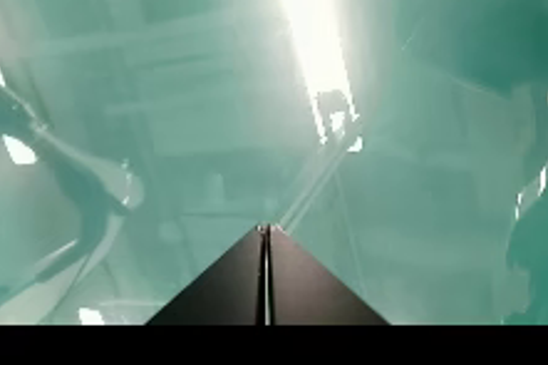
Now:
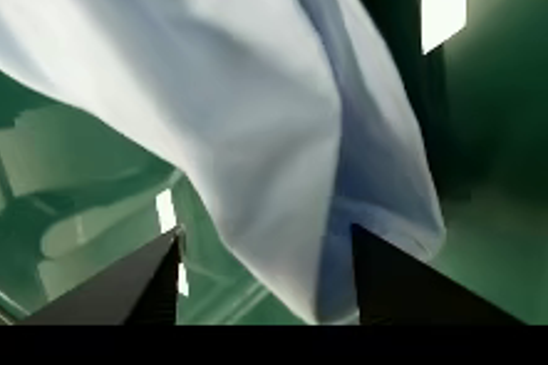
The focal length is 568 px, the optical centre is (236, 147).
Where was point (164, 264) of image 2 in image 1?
on the gripper
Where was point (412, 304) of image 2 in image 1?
on the gripper
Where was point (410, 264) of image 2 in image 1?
on the gripper
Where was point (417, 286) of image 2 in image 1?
on the gripper
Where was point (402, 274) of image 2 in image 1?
on the gripper
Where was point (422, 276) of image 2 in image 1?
on the gripper
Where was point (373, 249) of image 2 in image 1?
on the gripper
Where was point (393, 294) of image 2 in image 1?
on the gripper
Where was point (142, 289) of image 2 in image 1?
on the gripper
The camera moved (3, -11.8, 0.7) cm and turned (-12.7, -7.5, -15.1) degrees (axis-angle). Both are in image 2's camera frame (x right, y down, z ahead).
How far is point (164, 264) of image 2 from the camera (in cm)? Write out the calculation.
In image 1: it moves with the camera, so can't triangulate
Depth ≈ 14.2 cm
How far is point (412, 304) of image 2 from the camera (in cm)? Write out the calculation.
In image 1: it moves with the camera, so can't triangulate
Depth ≈ 11.5 cm
